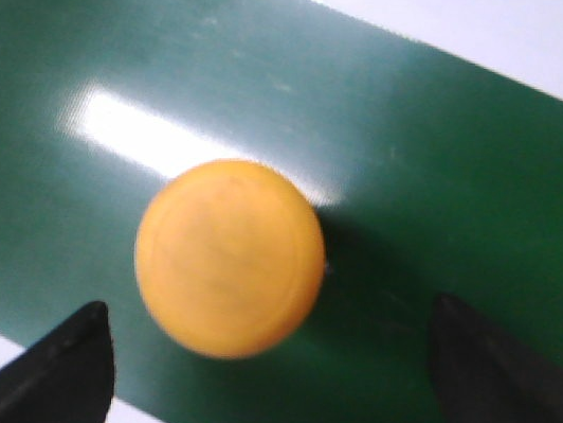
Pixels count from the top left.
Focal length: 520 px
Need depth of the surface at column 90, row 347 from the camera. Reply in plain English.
Looks like 3.9 inches.
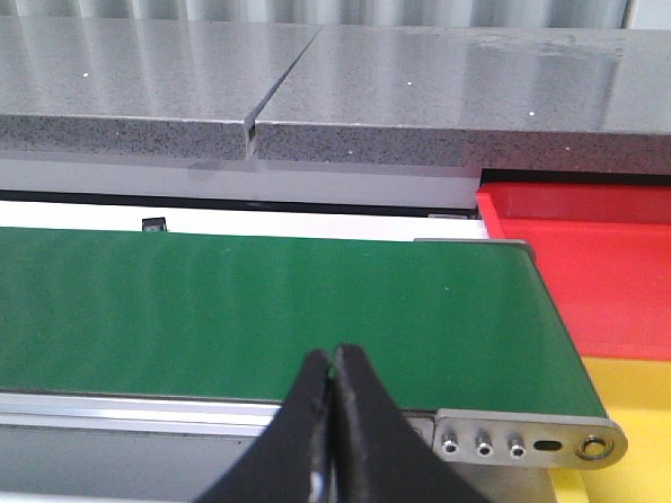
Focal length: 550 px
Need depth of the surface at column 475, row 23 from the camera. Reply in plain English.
Looks like 40.7 inches.
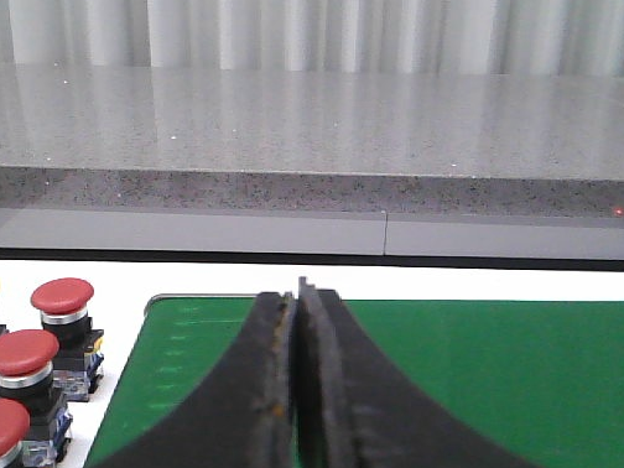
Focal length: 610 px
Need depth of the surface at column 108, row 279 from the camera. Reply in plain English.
Looks like 21.9 inches.
